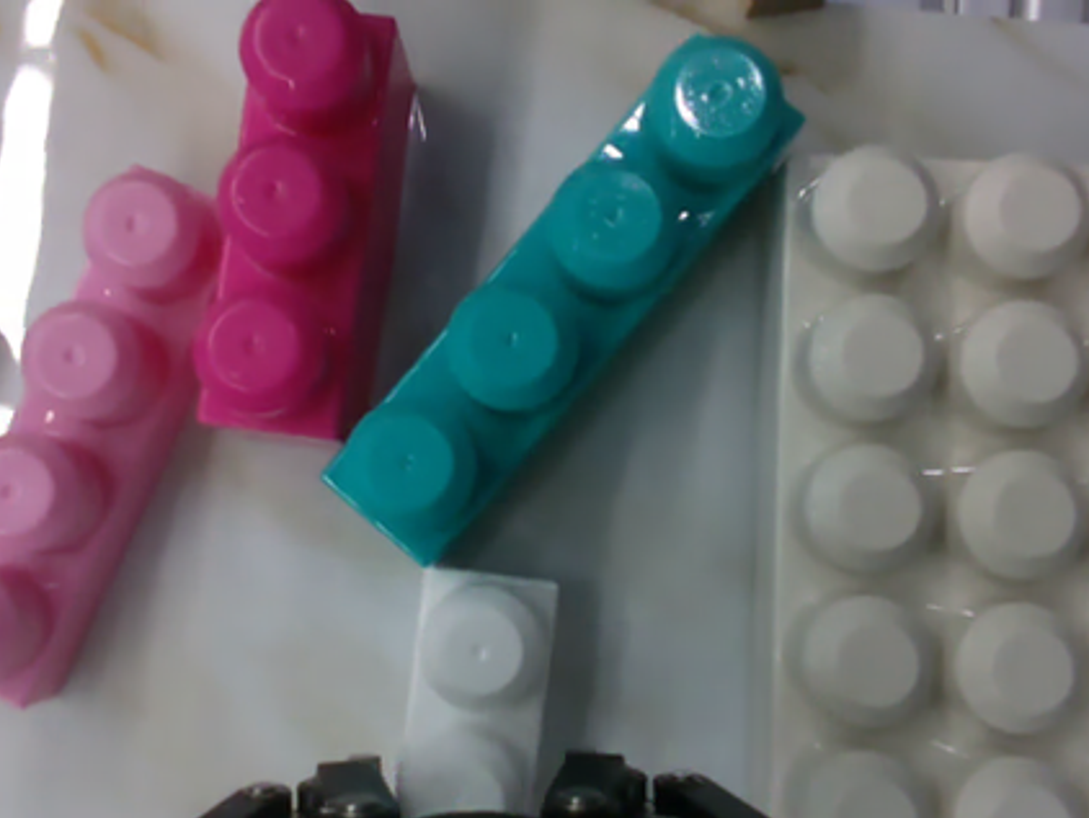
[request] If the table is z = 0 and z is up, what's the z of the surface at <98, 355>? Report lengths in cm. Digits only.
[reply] 3.9
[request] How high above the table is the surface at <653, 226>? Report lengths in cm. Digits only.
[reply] 6.0
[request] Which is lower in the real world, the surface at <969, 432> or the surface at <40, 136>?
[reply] surface at <40, 136>
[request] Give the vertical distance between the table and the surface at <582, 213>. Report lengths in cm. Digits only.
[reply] 5.8
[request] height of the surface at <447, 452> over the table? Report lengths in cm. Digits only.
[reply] 5.8
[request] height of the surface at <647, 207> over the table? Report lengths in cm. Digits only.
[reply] 5.9
